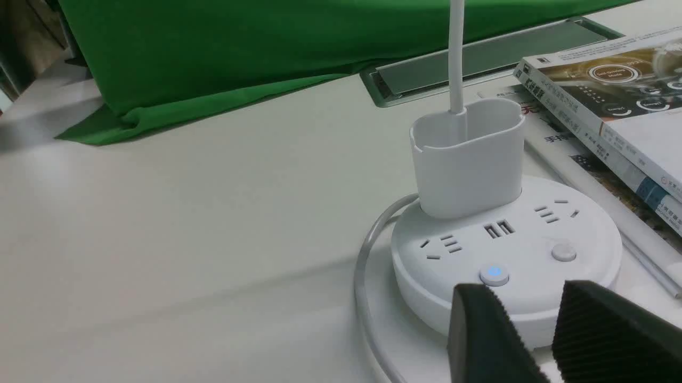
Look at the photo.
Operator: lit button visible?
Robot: Yes
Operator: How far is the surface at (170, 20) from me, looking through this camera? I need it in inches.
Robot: 23.2 inches
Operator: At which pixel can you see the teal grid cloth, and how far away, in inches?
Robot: The camera can't see the teal grid cloth from here.
